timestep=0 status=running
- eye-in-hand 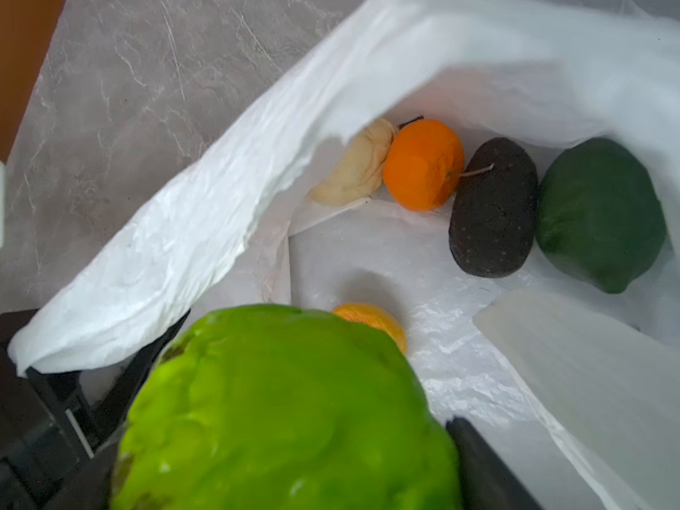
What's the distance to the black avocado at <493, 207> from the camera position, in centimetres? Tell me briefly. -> The camera is 27.9 cm from the black avocado at <493, 207>.
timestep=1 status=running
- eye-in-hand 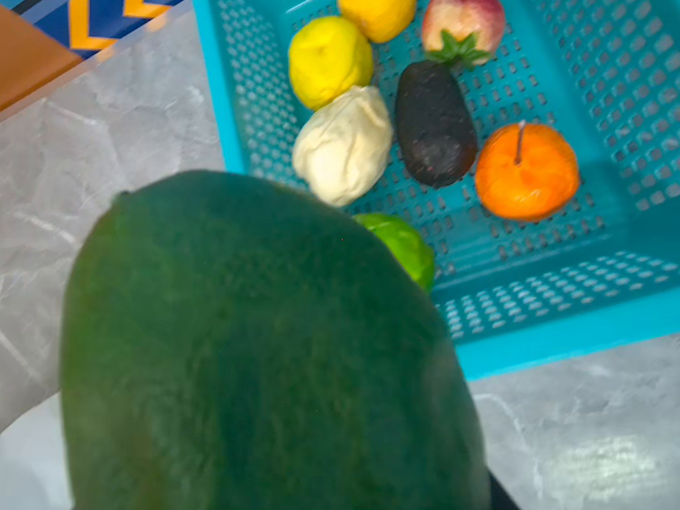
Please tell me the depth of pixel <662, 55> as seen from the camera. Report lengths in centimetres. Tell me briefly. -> Somewhere near 22.6 cm.
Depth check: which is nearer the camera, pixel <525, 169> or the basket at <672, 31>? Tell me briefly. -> Pretty sure it's the basket at <672, 31>.
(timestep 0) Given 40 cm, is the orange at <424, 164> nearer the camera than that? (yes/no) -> Yes.
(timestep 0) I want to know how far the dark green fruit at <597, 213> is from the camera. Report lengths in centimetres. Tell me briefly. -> Approximately 25.4 cm.
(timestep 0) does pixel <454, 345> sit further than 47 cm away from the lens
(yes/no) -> No.
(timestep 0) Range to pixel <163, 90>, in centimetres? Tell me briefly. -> I'd estimate 44.7 cm.
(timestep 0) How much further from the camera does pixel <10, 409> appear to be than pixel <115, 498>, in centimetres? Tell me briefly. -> Close to 6.1 cm.
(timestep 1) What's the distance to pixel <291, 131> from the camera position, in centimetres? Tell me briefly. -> 34.2 cm, roughly.
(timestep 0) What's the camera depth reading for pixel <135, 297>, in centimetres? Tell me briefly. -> Around 12.5 cm.
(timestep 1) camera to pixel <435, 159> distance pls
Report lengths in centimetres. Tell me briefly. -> 28.3 cm.
